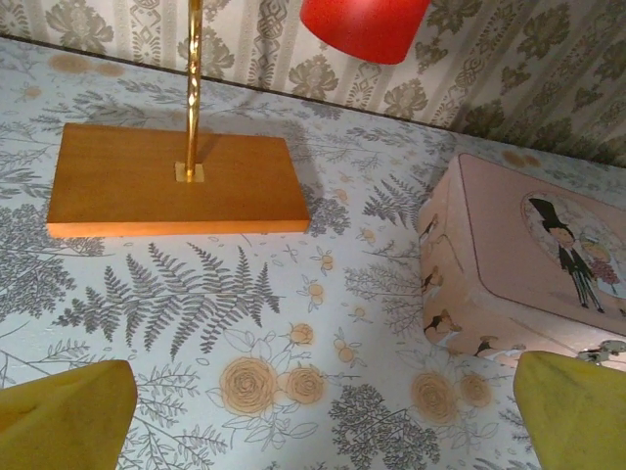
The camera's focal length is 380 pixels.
how far r the fingers from the pink box at pixel (528, 255)
I need it in m. Just the number.
=> 0.279
